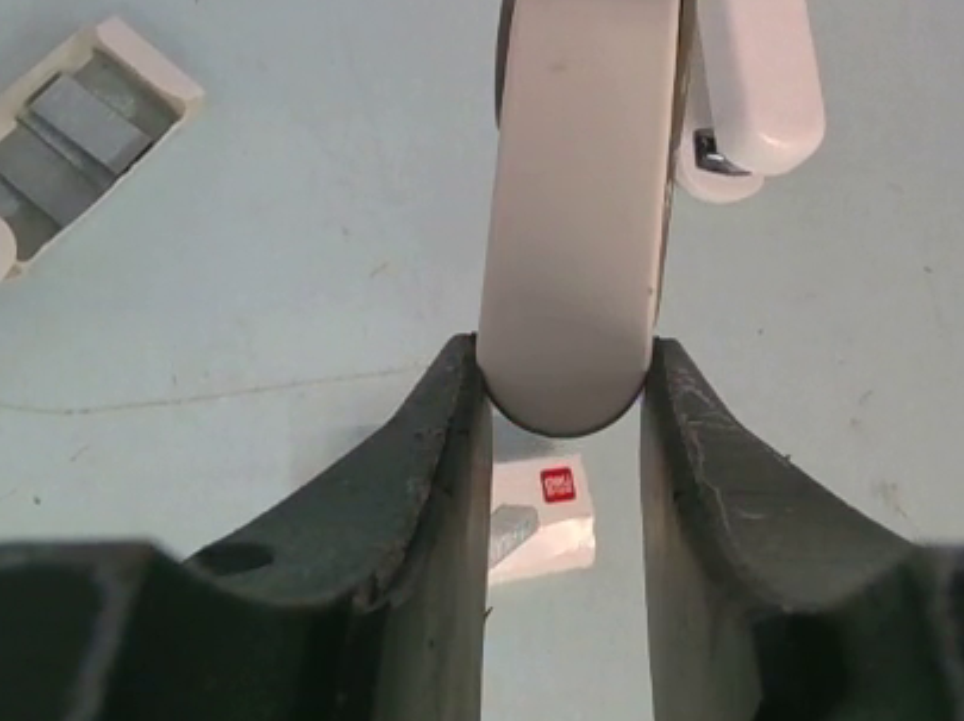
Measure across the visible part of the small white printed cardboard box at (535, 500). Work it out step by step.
Real span: about 2.8 cm
Endpoints: (532, 460), (543, 573)
Span in pixels = sqrt((543 - 532)^2 + (573 - 460)^2) = 114 px
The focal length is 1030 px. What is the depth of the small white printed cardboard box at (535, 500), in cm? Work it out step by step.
Distance = focal length * real span / span in pixels = 1030 * 2.8 / 114 = 25.3 cm
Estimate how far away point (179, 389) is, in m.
0.25
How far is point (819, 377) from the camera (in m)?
0.32
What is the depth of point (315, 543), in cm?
7.6
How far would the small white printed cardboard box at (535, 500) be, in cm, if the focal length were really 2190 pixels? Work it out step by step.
Distance = focal length * real span / span in pixels = 2190 * 2.8 / 114 = 53.8 cm
